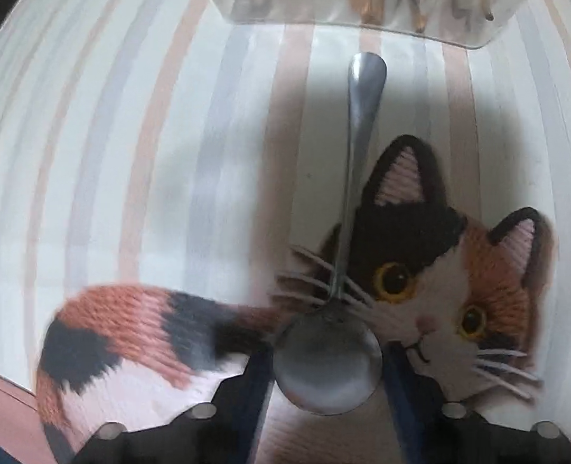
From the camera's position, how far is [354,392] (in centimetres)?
10.4

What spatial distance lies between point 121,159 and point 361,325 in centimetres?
13.1

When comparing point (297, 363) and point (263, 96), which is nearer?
point (297, 363)

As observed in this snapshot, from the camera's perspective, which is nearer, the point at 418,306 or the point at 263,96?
the point at 418,306

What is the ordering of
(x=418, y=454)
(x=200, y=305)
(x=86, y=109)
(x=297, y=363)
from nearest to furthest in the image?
(x=418, y=454), (x=297, y=363), (x=200, y=305), (x=86, y=109)

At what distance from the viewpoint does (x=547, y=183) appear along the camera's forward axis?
122 millimetres

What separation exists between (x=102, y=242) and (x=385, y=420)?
0.486 ft

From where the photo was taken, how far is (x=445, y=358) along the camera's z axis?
11.2 centimetres

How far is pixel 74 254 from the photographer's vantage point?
137 millimetres

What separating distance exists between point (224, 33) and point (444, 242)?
14.7 cm

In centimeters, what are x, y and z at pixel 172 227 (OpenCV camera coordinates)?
(-4.9, -0.3, 13.3)

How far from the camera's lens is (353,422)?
0.112 meters

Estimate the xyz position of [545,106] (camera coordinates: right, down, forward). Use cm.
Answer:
(14.0, -7.6, 12.7)

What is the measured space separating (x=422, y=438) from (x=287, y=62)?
6.16 inches

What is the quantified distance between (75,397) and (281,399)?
0.368 ft

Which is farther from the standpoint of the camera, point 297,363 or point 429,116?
point 429,116

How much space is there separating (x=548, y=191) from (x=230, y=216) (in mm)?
152

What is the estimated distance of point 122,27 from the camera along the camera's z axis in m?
0.154

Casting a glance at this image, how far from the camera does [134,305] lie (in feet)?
0.427

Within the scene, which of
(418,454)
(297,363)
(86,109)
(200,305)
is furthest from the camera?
(86,109)

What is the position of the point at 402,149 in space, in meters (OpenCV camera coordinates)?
(0.049, -0.036, 0.128)

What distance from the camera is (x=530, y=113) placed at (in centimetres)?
12.7

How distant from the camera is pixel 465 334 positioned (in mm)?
112
